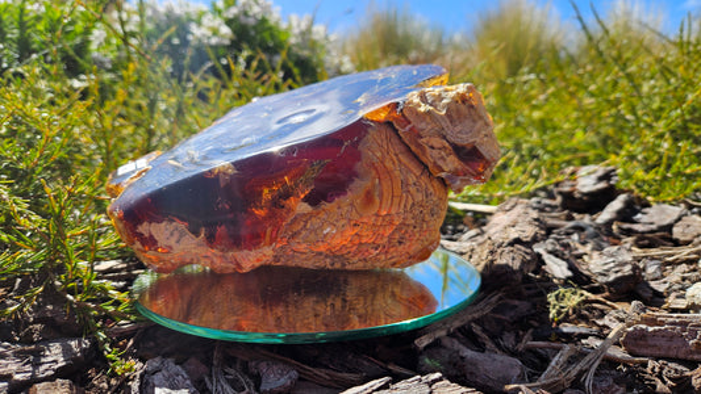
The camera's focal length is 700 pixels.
Tell me the distance between the camera and the amber specimen seen at <311, 176>. Tell me briefly.

Maybe 22.5 centimeters.

Tell me the distance between the camera and the wood bark chip seen at <504, 243>. Tell me briefly.

29.3 centimeters.

What's the z-distance of the spot at pixel <413, 188> from the camera? Tell me briefly.

Somewhere near 24.1 centimeters.

depth from camera for the spot at pixel <234, 200>
Tell me briefly.

Maybe 22.2 centimeters.

At what distance from the camera does the spot at pixel <307, 166> appear? Answer in a sentence.

The depth is 22.3 centimeters.

what depth is the spot at pixel <354, 170> at
Tell me briefly.

Approximately 22.9 centimeters.

